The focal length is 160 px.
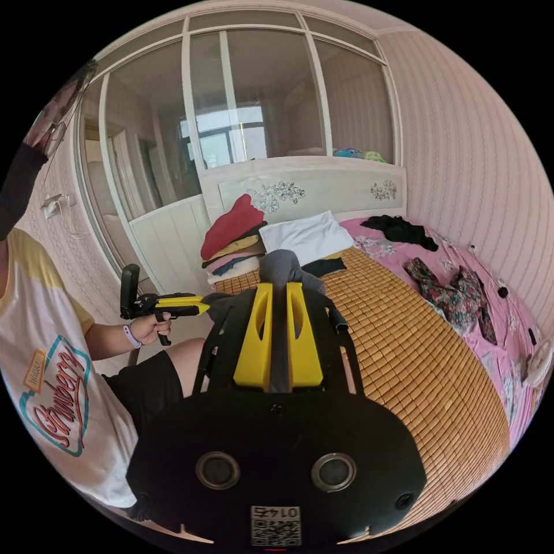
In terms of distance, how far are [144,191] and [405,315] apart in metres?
1.559

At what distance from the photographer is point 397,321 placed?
1.494 ft

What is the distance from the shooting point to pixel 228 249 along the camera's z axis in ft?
2.205

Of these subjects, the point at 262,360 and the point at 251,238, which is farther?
the point at 251,238

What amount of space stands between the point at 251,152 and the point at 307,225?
0.762 metres

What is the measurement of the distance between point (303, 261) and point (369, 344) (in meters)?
0.351

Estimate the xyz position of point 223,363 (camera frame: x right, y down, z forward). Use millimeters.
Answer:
(-22, 35, 63)

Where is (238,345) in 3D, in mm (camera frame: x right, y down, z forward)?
(-17, 30, 72)

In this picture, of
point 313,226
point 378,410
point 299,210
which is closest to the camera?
point 378,410

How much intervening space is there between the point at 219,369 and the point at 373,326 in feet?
1.756

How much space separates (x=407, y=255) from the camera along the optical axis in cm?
74.8

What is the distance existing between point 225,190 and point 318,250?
649mm

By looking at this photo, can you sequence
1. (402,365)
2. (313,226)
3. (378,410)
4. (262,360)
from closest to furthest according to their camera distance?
(378,410) < (262,360) < (402,365) < (313,226)

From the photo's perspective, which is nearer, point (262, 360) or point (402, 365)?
point (262, 360)

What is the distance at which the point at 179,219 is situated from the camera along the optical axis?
94.9 centimetres

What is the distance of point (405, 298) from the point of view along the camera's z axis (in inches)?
20.56

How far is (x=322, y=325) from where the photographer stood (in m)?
0.081

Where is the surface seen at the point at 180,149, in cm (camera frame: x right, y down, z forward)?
(-59.8, -83.5, 70.6)

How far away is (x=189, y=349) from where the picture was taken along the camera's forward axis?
0.429 metres

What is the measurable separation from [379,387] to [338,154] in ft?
4.500

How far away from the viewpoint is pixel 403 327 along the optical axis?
1.417 feet

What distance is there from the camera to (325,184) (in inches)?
37.10
